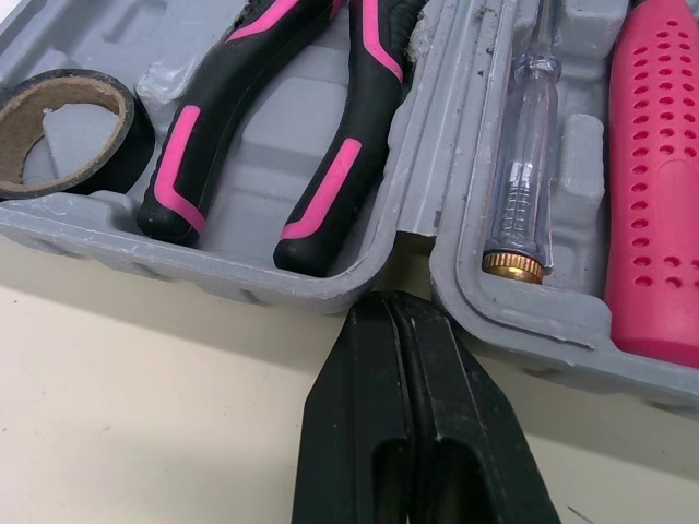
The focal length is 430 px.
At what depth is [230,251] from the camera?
10.3 centimetres

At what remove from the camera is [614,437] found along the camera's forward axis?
8.8 cm

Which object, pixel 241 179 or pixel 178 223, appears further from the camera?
pixel 241 179

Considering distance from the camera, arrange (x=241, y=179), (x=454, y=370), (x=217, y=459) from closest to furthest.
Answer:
(x=454, y=370) → (x=217, y=459) → (x=241, y=179)

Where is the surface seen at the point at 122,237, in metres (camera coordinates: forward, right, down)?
(0.085, -0.046, -0.005)

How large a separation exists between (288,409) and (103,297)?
54 mm

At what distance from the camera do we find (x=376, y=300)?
0.089 metres

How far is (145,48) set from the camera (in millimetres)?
130

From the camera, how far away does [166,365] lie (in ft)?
0.319

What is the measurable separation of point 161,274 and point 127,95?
0.051 metres

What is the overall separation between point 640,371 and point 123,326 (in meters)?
0.106

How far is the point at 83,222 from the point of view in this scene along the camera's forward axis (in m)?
0.089

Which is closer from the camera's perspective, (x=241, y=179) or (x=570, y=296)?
(x=570, y=296)

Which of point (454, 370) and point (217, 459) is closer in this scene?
point (454, 370)

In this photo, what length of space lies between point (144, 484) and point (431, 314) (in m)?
0.068

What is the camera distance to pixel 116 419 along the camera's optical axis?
0.305ft

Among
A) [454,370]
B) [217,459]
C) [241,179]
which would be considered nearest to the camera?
[454,370]

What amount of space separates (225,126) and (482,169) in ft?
0.203

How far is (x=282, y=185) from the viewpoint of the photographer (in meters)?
0.109

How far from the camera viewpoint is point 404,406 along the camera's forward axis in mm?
62

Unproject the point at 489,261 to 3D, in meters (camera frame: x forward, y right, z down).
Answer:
(0.087, 0.027, -0.001)

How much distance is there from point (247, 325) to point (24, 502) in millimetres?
56

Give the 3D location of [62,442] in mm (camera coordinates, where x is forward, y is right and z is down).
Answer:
(91, -63, 38)
